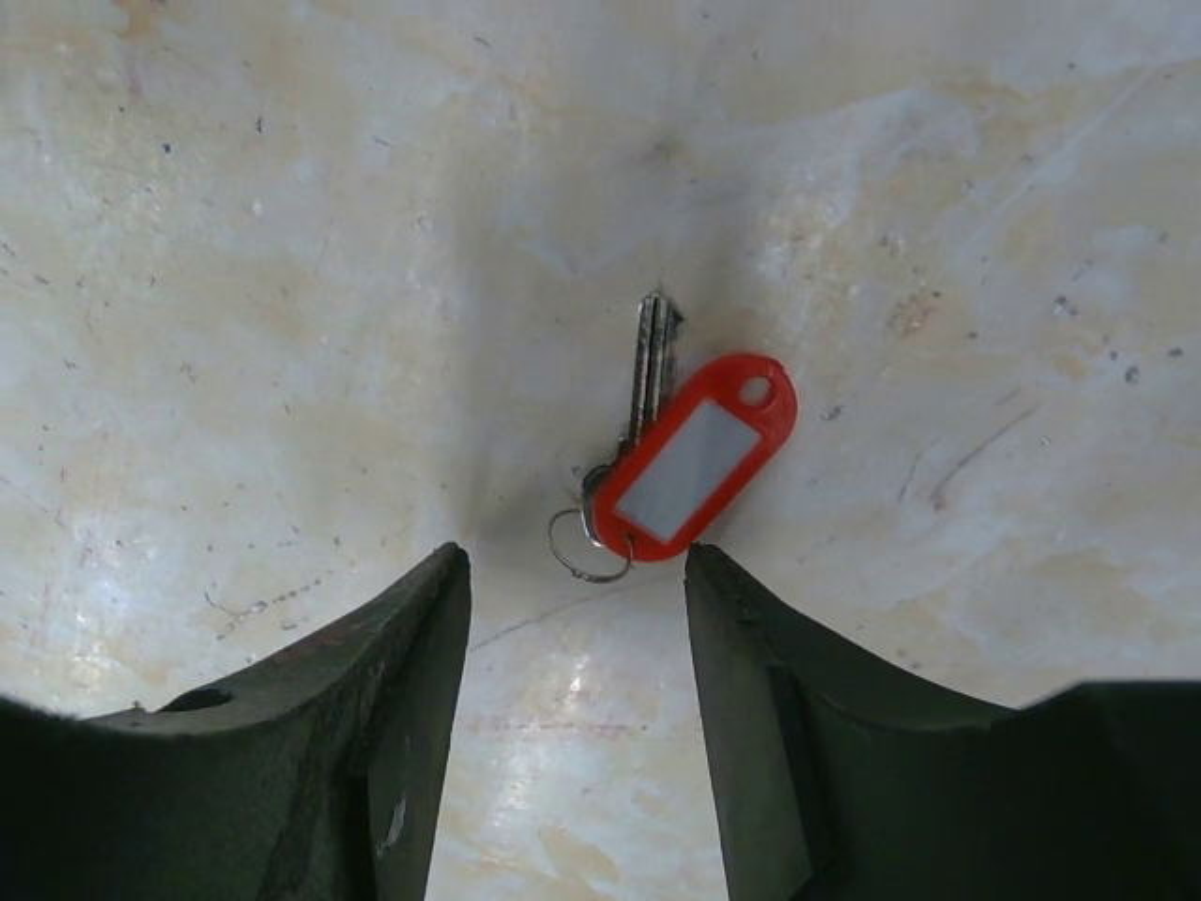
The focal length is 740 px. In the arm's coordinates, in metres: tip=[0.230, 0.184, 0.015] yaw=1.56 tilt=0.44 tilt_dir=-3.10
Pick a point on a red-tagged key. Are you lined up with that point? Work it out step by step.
Red-tagged key: at (732, 417)
Going straight down, the gripper lands at: (583, 540)
Gap right in the image ≈ 0.028 m
Gap up in the image ≈ 0.029 m
Image right, in the arm's axes = (cos(yaw), sin(yaw)) = (cos(1.56), sin(1.56)) = (0.011, 1.000)
Image up, in the arm's axes = (-sin(yaw), cos(yaw)) = (-1.000, 0.011)
Move = gap right * image right + gap up * image up = 0.028 * (0.011, 1.000) + 0.029 * (-1.000, 0.011) = (-0.029, 0.028) m
Goal = tip + move = (0.230, 0.184) + (-0.029, 0.028) = (0.201, 0.212) m
Length of the move = sqrt((-0.029)^2 + 0.028^2) = 0.040 m
Lined up (within 0.02 m)? 0.040 >= 0.02, so no
